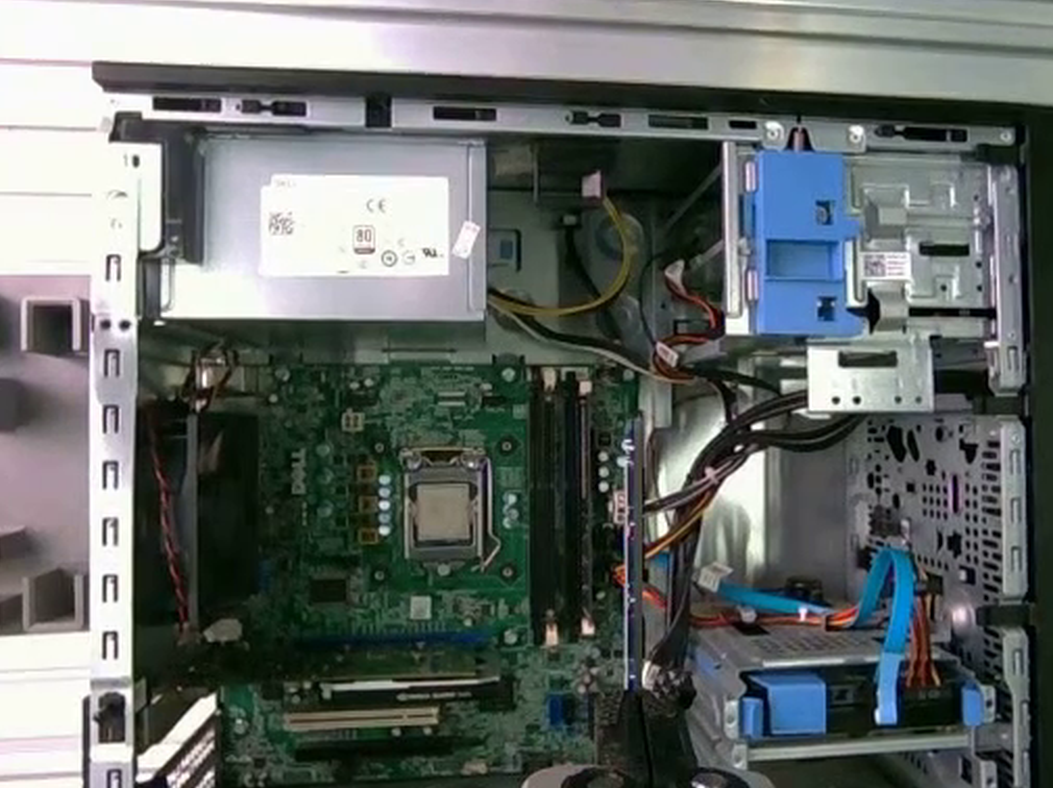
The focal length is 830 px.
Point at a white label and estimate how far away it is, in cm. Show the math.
Location: (326, 226)
Edge pixels: (259, 226), (449, 226)
Span in the image = 449 - 259 = 190 px
Real span ≈ 7.9 cm
Depth = focal length × real span / span in the image = 830 × 7.9 / 190 = 34.5 cm
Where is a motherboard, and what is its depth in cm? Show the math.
Location: (432, 609)
Edge pixels: (416, 776), (440, 366)
Span in the image = √((440 - 416)² + (776 - 366)²) = 411 px
Real span ≈ 24.2 cm
Depth = focal length × real span / span in the image = 830 × 24.2 / 411 = 48.9 cm
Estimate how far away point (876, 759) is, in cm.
45.7
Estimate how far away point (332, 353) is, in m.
0.49
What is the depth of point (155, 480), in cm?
33.5
